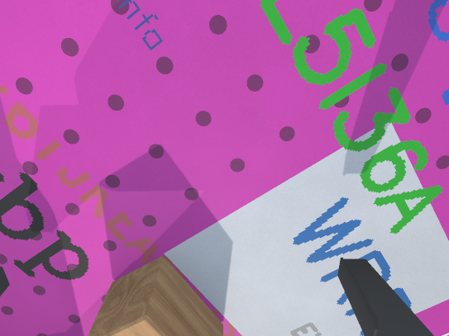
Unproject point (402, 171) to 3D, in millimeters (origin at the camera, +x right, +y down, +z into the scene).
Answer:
(63, 1, 113)

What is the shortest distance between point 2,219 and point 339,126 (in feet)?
0.41

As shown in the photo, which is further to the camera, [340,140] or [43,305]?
[43,305]

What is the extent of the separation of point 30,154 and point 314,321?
13.2 centimetres

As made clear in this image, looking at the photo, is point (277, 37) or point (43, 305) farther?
point (43, 305)

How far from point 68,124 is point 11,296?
0.08 m

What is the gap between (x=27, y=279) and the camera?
133mm

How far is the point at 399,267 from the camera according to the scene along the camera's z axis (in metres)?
0.13

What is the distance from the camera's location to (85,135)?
0.357 ft

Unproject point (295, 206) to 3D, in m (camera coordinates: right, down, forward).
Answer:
(0.026, 0.014, 0.118)

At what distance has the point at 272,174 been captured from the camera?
0.11 meters

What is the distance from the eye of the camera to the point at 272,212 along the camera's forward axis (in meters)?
0.12

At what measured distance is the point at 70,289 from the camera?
0.14 metres

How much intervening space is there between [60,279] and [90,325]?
0.090ft

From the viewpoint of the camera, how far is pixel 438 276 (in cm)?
13.1

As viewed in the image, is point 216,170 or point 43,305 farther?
point 43,305

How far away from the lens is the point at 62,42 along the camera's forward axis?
0.10 m
